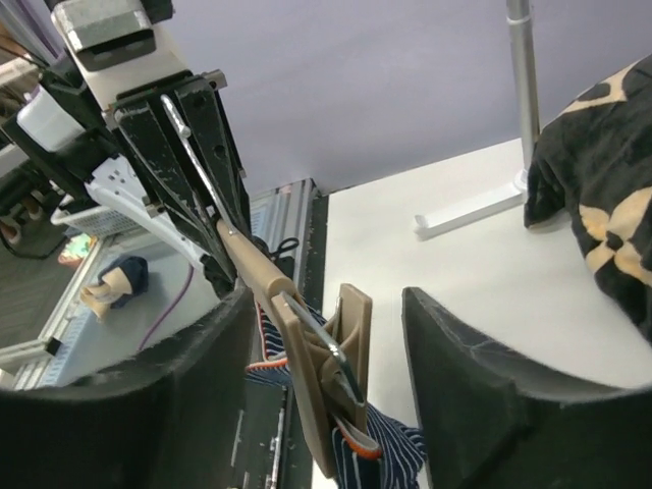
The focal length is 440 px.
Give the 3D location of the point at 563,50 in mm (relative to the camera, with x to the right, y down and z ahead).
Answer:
(378, -308, 689)

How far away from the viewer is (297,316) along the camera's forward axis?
0.134m

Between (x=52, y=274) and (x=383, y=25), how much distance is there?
2.830 metres

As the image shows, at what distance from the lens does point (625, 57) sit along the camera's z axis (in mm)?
692

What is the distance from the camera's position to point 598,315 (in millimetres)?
478

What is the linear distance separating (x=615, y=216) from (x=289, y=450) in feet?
1.465

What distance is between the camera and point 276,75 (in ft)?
2.434

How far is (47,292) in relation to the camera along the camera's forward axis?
264.4cm

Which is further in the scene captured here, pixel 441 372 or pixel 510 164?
pixel 510 164

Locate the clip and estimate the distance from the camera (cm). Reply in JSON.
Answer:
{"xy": [345, 336], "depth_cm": 12.8}

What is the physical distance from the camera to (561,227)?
1.878 feet

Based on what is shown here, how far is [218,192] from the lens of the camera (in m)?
0.289

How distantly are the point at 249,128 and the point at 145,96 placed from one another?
0.560 m

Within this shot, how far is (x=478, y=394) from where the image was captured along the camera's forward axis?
0.069m

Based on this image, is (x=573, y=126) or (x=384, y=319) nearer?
(x=573, y=126)

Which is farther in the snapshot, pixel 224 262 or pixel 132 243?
pixel 132 243

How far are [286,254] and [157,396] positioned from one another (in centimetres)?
68.4

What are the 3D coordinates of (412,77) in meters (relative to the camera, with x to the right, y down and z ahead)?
(0.144, -0.278, 0.732)
